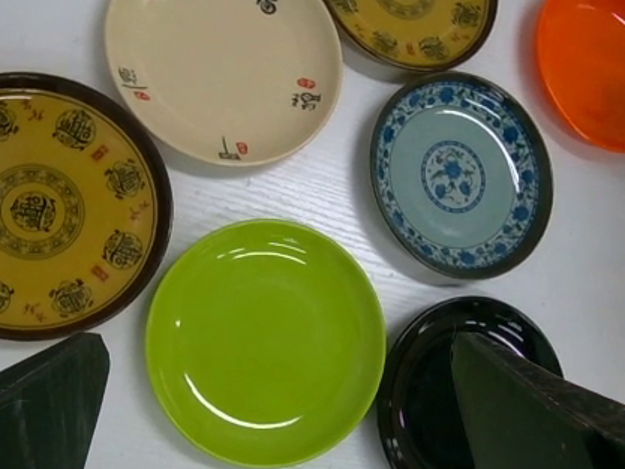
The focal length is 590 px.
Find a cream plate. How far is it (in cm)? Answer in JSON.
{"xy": [224, 48], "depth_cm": 37.8}
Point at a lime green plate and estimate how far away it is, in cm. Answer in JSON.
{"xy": [267, 331], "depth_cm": 37.1}
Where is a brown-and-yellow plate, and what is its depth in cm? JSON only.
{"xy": [23, 197], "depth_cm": 33.4}
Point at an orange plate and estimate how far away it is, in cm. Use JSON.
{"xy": [603, 36], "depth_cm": 48.2}
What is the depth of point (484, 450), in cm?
12.7
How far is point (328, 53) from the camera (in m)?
0.39
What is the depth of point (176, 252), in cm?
36.2
